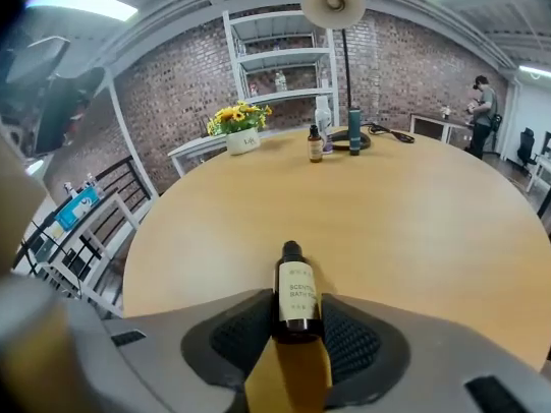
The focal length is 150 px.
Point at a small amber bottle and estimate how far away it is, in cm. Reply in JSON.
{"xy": [315, 142], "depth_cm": 32.0}
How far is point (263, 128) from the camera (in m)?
2.047
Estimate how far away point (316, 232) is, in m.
0.180
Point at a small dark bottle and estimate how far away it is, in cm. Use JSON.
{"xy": [296, 316], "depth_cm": 8.9}
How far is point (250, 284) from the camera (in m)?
0.137
